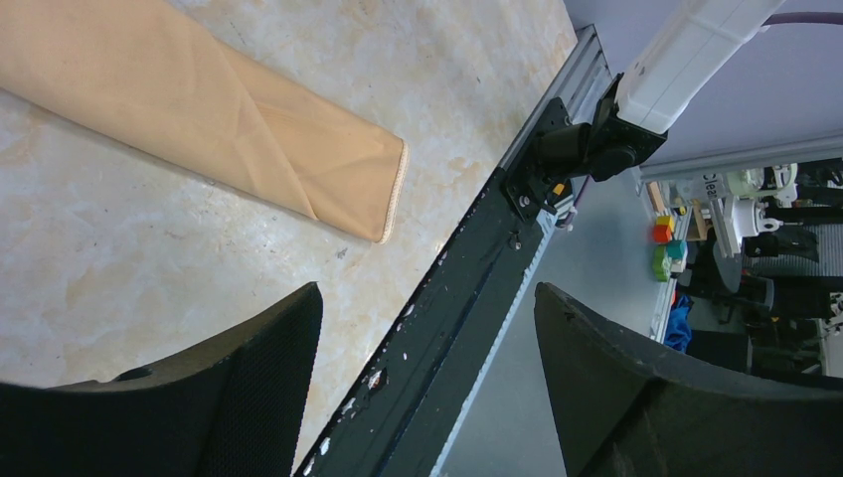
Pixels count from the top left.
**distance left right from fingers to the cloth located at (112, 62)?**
0.156 m to the left

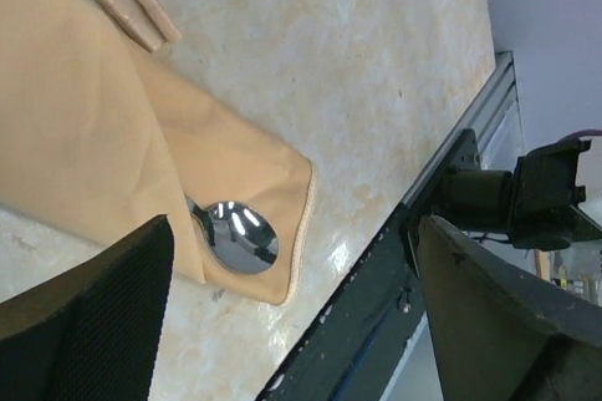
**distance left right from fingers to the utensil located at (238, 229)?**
0.030 m to the left

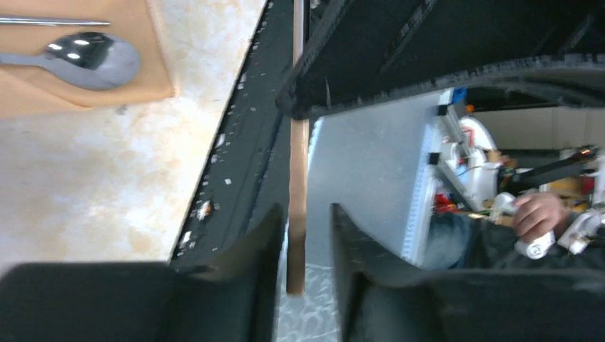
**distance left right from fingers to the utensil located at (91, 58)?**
0.130 m to the left

